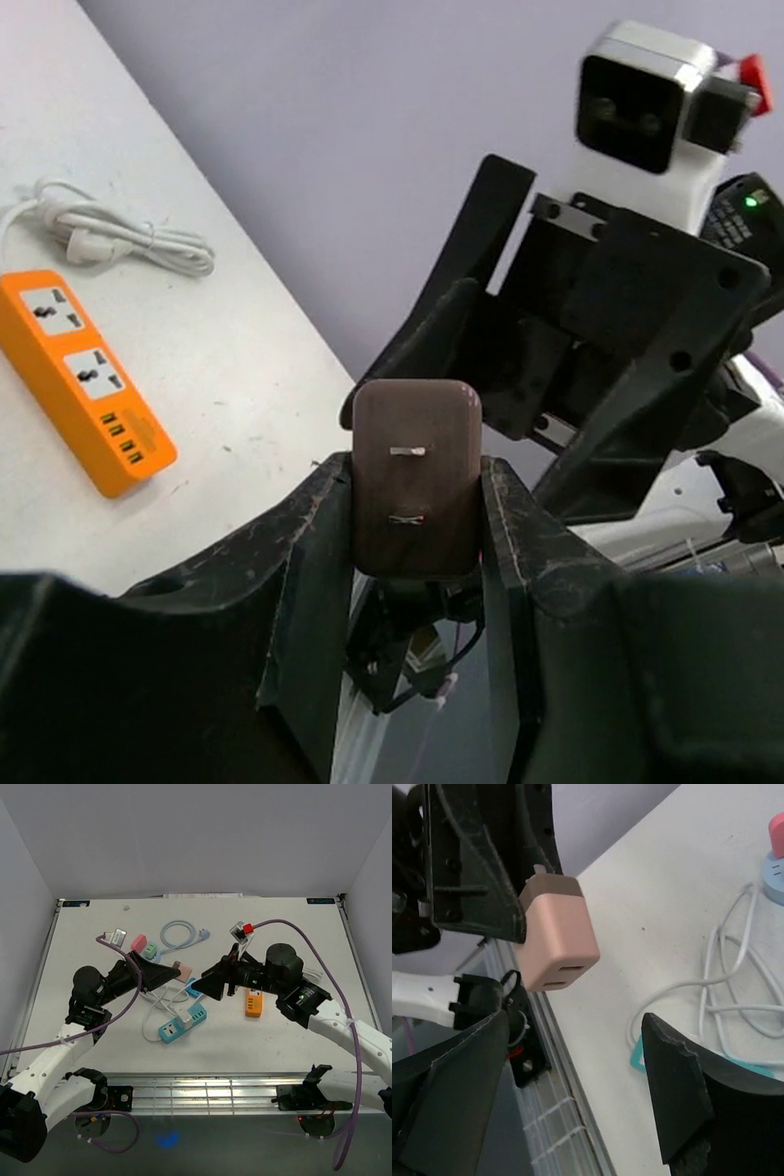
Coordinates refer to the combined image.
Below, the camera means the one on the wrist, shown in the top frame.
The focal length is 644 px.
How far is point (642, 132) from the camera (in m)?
0.23
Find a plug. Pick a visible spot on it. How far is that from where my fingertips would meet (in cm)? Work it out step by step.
Where the fingertips would meet: pixel (421, 470), depth: about 14.9 cm
Plug: pixel (413, 434), depth: about 13.2 cm
Forward = object depth - fingertip depth = 13.2 - 14.9 = -1.7 cm
Right of the fingertips: about -0.1 cm
Down from the fingertips: about -0.9 cm
Straight-line distance = sqrt(forward^2 + right^2 + down^2) = sqrt((-1.7)^2 + (-0.1)^2 + (-0.9)^2) = 1.9 cm
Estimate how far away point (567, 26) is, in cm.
67.9
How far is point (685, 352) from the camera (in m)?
0.21
